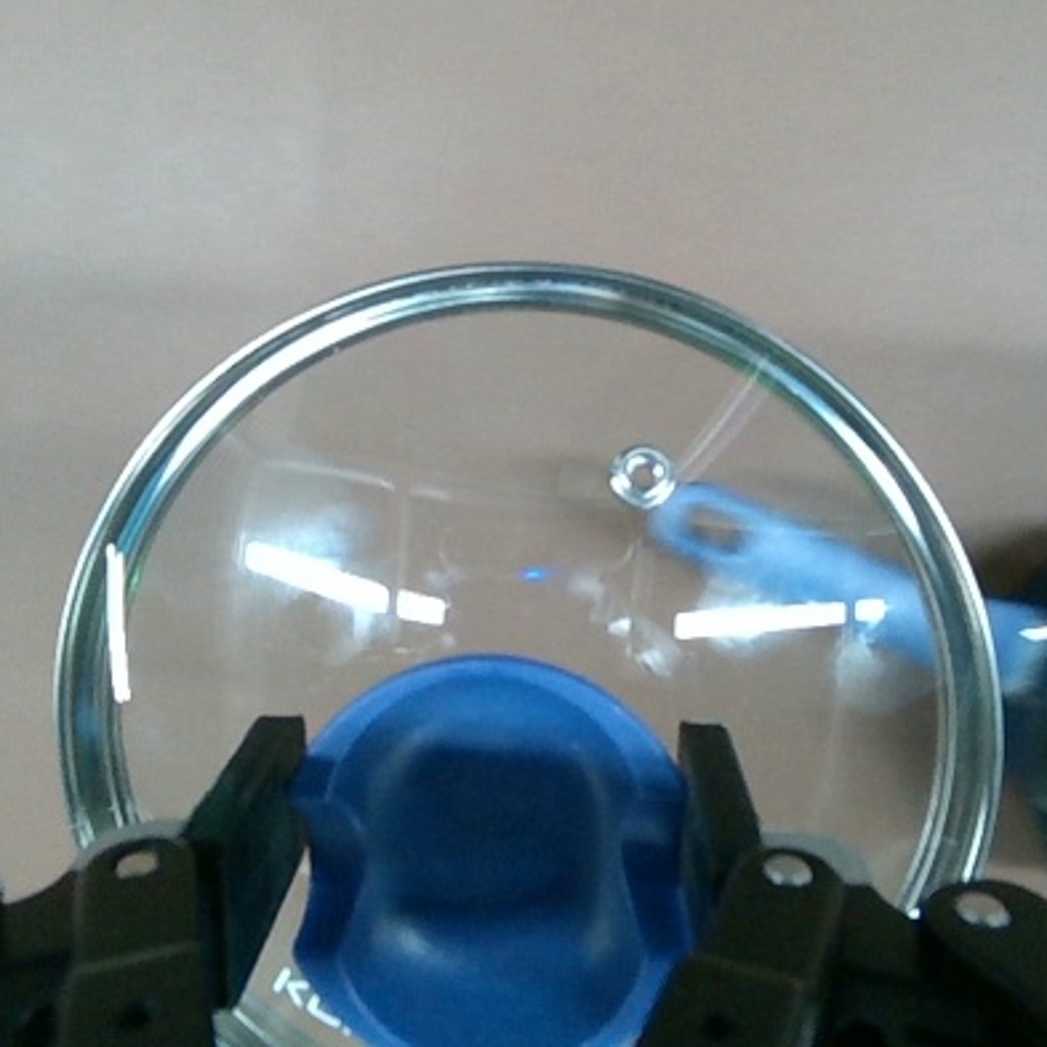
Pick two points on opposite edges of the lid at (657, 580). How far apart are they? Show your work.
Real span ≈ 16.6 cm
Endpoints: (91, 536), (981, 606)
Span in the image = sqrt((981 - 91)^2 + (606 - 536)^2) = 893 px
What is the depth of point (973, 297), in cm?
46.4
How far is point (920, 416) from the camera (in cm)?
47.3
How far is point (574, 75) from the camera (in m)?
0.46
